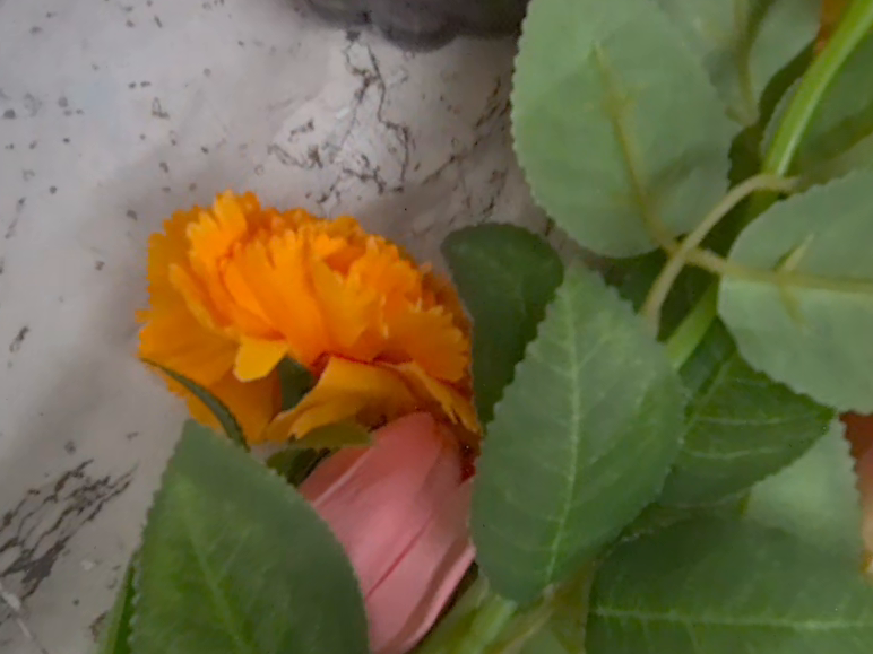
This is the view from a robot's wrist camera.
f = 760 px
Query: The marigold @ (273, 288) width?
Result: roughly 3.6 centimetres
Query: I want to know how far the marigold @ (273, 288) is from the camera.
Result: roughly 12.6 centimetres
